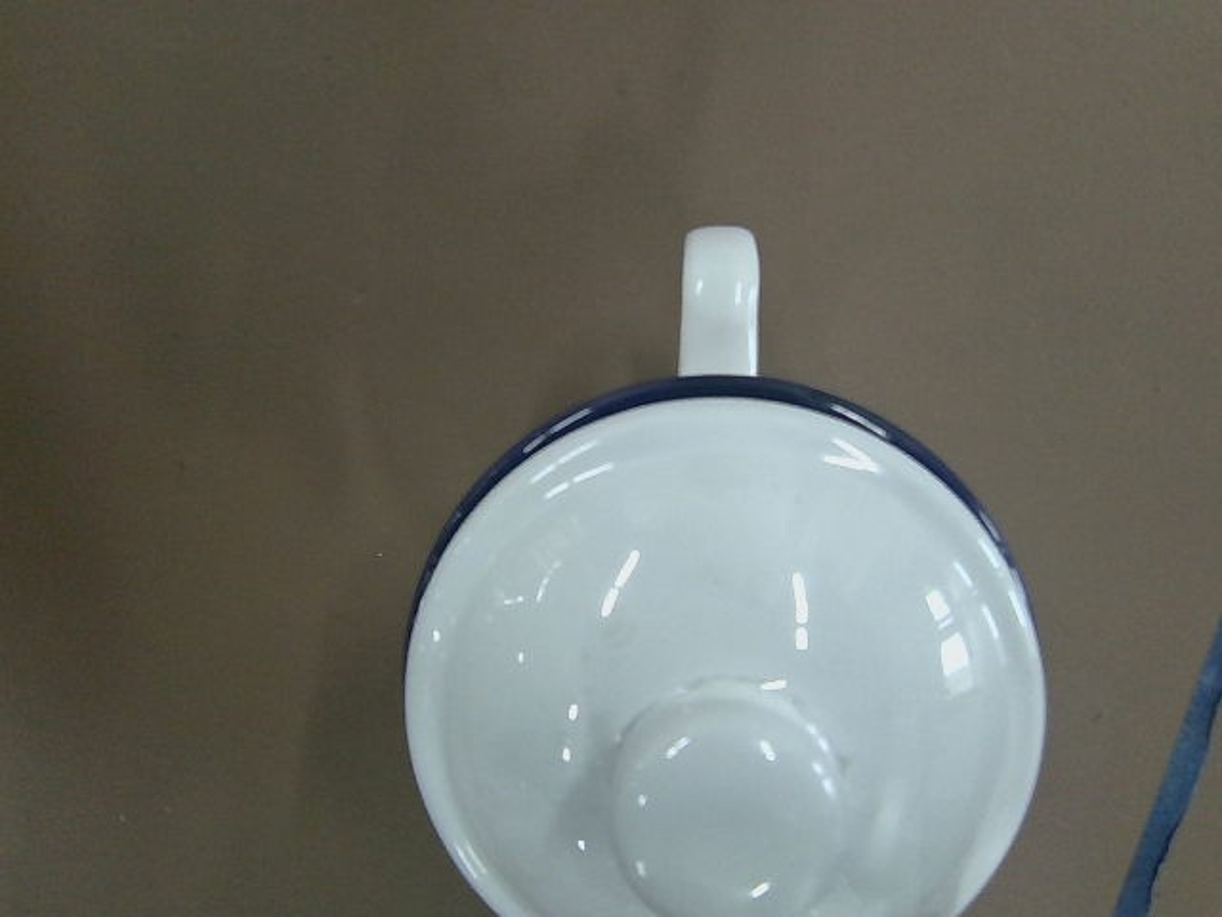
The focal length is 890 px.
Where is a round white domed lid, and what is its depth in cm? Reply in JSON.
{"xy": [728, 650], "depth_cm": 12.6}
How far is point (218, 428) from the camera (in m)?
0.25
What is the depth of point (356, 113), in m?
0.24
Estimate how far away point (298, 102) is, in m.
0.24
